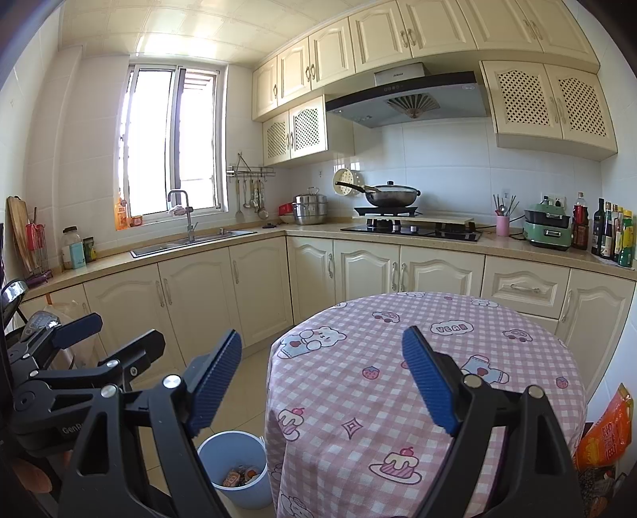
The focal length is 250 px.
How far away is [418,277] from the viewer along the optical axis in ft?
3.530

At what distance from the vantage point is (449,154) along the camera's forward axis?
1.304 m

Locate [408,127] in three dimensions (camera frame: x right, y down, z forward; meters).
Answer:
(0.611, -0.974, 1.437)

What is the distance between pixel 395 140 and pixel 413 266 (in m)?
1.013

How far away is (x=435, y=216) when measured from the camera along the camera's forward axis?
4.459 ft

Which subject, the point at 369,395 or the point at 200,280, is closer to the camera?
the point at 369,395

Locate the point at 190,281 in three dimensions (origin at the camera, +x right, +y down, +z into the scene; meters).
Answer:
(-0.695, 0.074, 1.171)

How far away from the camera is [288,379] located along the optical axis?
0.336 meters

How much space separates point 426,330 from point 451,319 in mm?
79

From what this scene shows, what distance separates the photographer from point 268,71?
5.226ft

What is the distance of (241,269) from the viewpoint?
141.4cm

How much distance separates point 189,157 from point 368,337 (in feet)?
6.507

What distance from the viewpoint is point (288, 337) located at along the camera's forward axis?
18.00 inches

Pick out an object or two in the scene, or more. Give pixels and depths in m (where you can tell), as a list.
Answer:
- table (415, 305): 0.559 m
- orange snack bag (605, 430)
- bin (235, 466): 0.661 m

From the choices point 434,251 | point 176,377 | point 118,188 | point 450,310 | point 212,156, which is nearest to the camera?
point 176,377

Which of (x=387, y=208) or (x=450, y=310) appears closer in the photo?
(x=450, y=310)

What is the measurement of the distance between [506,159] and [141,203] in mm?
2486

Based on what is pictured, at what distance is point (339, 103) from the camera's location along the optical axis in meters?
1.197
